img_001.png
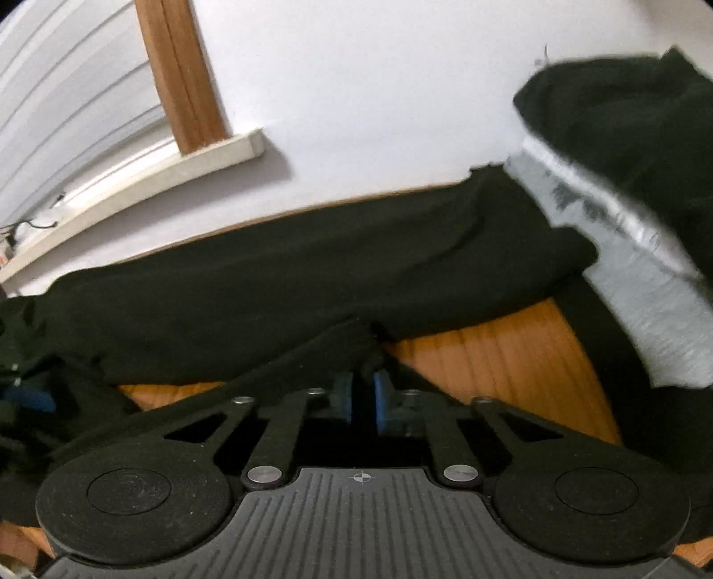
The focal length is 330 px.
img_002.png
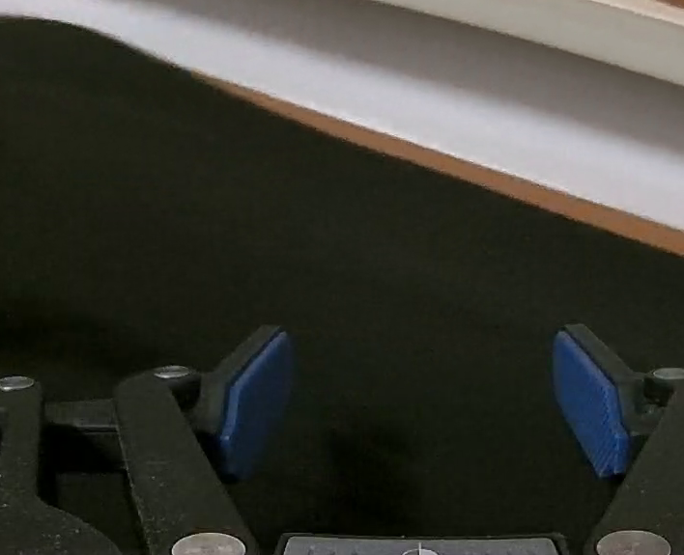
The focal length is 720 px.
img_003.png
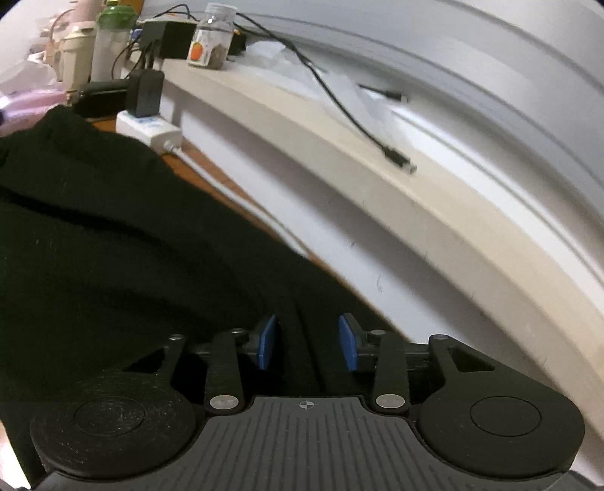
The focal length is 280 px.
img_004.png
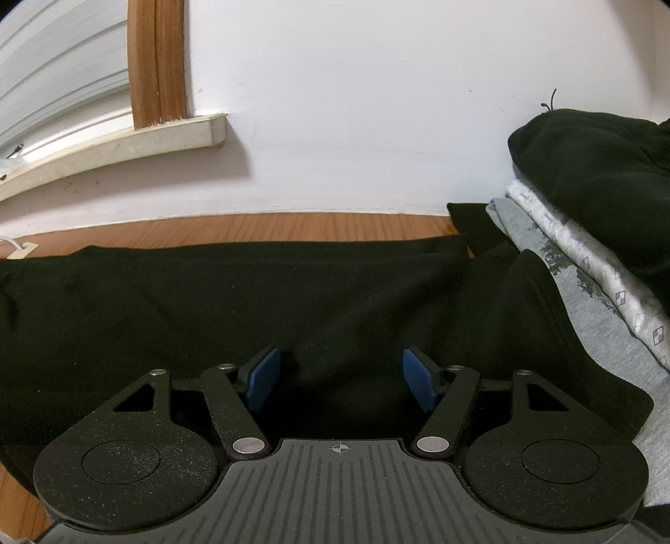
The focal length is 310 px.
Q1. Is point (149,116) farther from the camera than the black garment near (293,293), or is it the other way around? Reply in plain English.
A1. In this photo, of point (149,116) and the black garment near (293,293), the more distant one is point (149,116).

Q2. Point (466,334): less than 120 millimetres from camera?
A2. no

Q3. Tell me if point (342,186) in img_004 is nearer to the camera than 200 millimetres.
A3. no

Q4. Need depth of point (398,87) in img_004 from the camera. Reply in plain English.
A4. The camera is separated from point (398,87) in img_004 by 256 millimetres.

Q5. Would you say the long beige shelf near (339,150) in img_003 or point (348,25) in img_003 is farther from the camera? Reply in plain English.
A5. Out of the long beige shelf near (339,150) in img_003 and point (348,25) in img_003, the one further from the camera is point (348,25) in img_003.

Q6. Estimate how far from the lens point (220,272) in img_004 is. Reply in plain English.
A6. Along the camera's viewing axis, point (220,272) in img_004 is 209 millimetres out.

